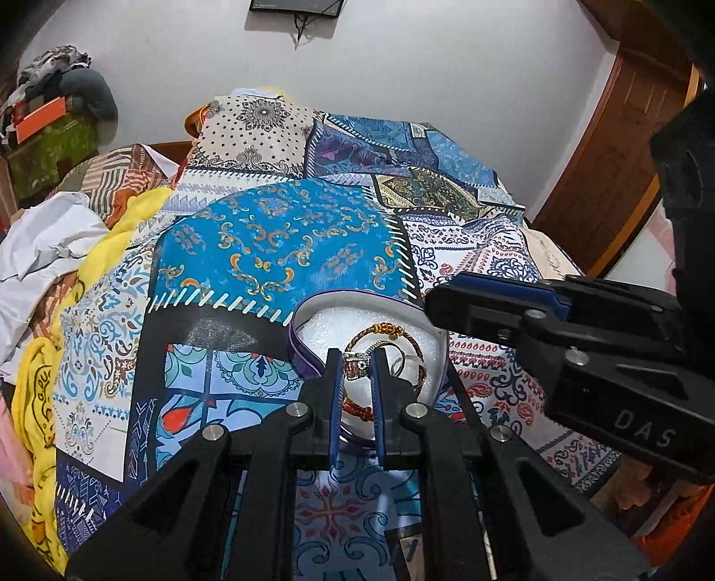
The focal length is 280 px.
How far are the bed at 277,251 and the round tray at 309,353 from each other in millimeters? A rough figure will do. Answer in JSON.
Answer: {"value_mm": 110}
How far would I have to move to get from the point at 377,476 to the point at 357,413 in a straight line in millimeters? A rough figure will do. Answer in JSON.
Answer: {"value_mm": 44}
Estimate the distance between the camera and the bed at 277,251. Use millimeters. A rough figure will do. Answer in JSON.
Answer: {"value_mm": 223}
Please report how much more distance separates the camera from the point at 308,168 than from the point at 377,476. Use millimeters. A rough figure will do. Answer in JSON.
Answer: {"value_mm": 344}
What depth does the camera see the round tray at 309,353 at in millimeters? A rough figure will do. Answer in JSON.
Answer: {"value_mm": 146}
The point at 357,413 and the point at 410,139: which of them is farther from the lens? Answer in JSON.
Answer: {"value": "point at 410,139"}
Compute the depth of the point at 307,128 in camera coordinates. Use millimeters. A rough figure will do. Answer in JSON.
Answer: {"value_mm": 486}
